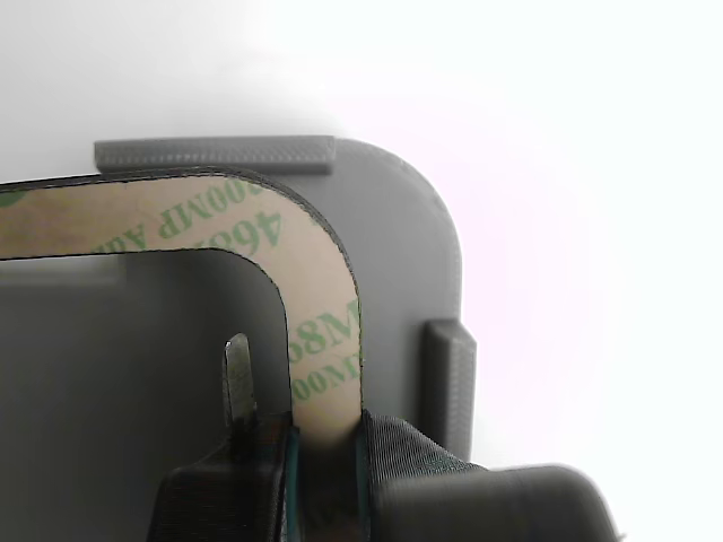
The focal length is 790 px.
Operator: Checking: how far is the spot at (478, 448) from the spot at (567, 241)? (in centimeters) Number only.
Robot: 7.6
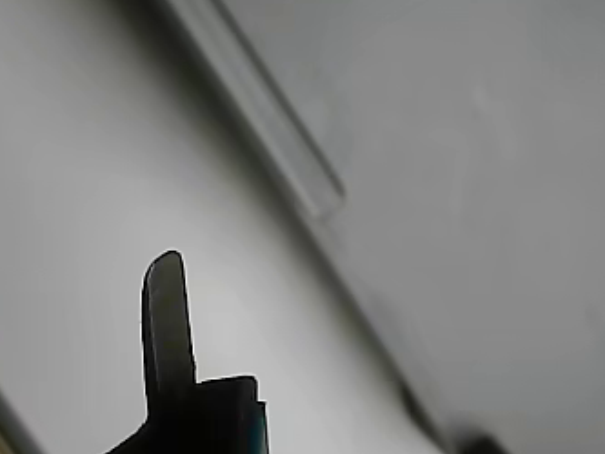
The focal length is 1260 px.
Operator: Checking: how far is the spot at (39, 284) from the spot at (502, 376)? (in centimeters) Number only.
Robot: 10.6
